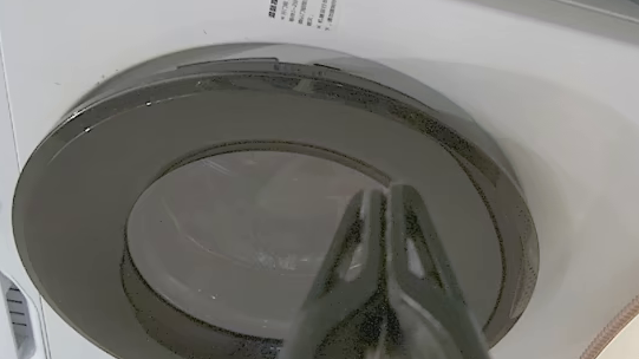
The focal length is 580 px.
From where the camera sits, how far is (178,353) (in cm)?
67.2

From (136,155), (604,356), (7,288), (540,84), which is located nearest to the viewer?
(540,84)

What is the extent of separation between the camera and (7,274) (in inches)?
26.02

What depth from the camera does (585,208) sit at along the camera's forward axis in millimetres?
526

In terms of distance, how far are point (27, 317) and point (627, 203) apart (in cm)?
66.1

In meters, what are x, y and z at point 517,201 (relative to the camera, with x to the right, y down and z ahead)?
(0.165, 0.020, 0.472)

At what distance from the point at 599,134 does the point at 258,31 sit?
29.5cm

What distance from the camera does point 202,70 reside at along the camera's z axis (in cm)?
42.6

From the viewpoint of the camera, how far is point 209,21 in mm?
412

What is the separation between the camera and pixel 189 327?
0.674 meters

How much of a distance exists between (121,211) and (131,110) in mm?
148

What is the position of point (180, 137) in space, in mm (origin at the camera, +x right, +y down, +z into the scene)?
(-111, -34, 476)

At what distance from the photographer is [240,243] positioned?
2.013ft

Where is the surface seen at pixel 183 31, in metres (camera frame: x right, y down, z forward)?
(-0.098, -0.107, 0.420)

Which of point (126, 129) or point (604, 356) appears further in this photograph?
point (604, 356)

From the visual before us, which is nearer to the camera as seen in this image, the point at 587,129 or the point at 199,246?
the point at 587,129

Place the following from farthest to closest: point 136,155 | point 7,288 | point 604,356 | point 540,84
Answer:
point 7,288 > point 604,356 > point 136,155 > point 540,84

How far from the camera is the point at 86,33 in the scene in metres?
0.438

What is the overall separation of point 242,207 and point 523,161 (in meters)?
0.266

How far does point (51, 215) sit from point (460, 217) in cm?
35.9

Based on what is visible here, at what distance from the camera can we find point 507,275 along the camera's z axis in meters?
0.539

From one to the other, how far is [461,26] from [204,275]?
390 millimetres

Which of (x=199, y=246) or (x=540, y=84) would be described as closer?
(x=540, y=84)
